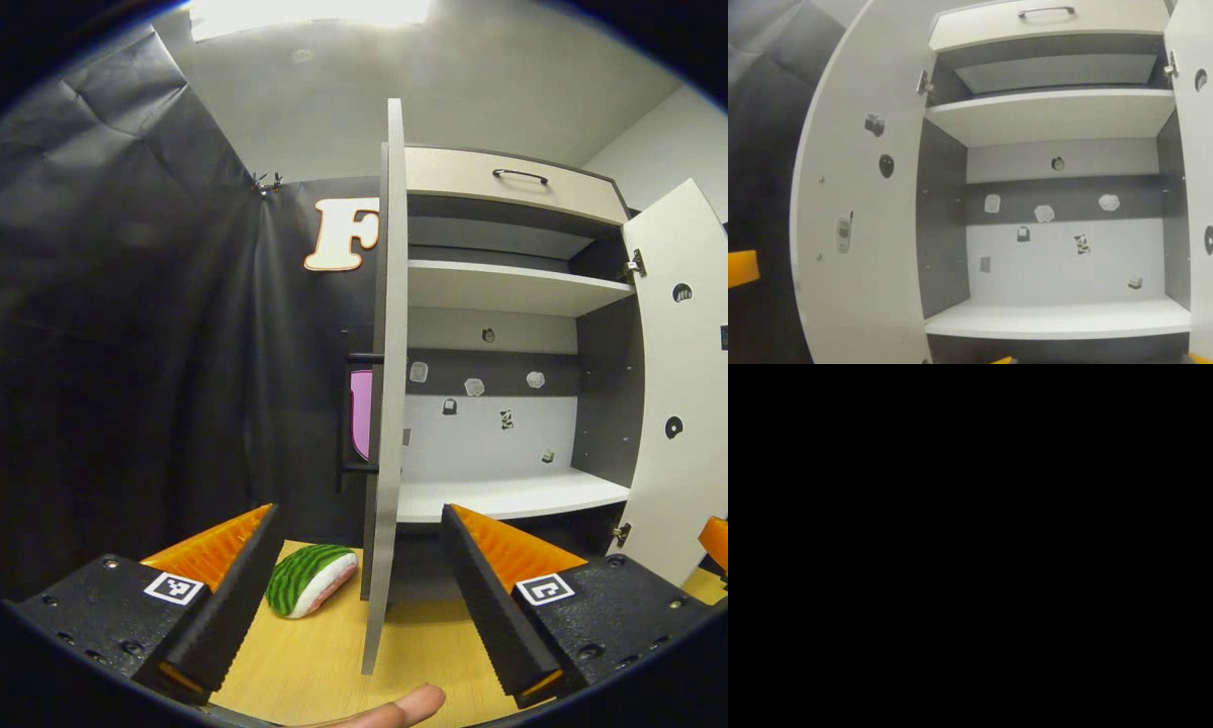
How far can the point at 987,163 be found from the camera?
866mm

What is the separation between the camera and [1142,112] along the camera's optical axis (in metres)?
0.542

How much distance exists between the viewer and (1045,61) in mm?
663

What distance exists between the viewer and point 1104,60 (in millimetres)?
624

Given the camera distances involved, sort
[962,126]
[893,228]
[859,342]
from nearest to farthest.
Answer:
[859,342] → [893,228] → [962,126]

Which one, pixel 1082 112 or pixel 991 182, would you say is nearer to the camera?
pixel 1082 112

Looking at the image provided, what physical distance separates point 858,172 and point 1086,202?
553mm

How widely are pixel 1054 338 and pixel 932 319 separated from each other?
0.277 m

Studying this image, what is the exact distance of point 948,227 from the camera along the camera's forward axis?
0.740 m

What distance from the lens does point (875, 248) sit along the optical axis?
1.546 ft

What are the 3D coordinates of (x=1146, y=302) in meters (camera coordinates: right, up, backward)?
(0.356, -0.287, -0.519)

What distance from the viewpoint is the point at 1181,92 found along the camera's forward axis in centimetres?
40.3

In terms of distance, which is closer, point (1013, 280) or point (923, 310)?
point (923, 310)

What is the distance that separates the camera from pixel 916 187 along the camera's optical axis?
0.614 m

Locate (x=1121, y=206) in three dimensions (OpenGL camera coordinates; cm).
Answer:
(37.3, -6.5, -70.2)

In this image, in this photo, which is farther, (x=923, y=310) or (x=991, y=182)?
(x=991, y=182)

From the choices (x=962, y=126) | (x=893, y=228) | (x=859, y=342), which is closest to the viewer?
(x=859, y=342)

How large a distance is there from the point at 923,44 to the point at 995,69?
20.9cm

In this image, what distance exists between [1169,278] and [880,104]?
712mm

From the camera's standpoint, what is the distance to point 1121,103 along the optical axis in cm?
51.1

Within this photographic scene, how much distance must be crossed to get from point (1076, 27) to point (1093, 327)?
601mm

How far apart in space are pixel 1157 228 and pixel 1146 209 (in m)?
0.063

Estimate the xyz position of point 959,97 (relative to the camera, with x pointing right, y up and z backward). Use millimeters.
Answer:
(-44, 251, -805)
